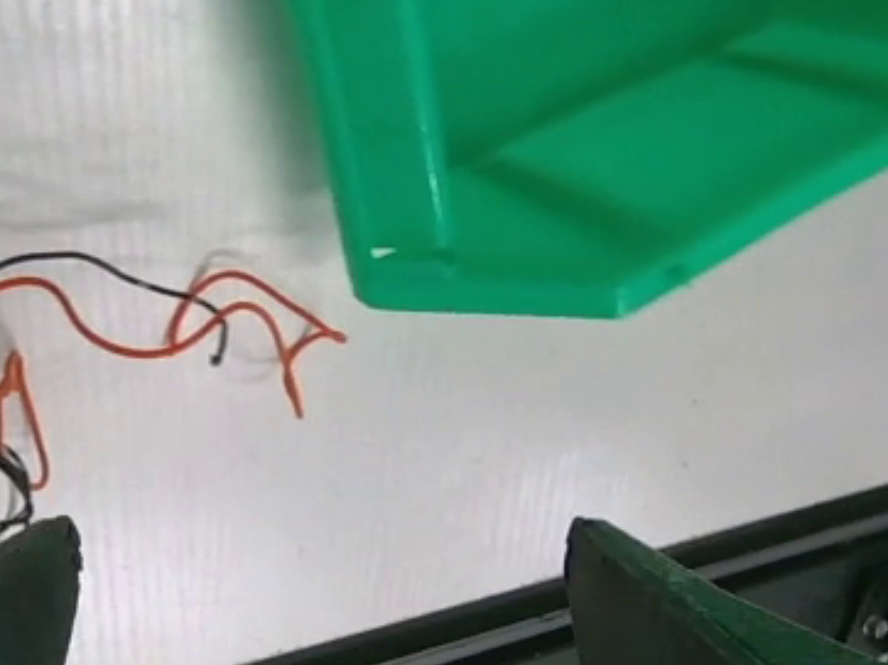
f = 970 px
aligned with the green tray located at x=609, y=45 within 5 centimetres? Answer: no
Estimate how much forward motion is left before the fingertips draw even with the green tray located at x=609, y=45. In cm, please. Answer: 17.7 centimetres
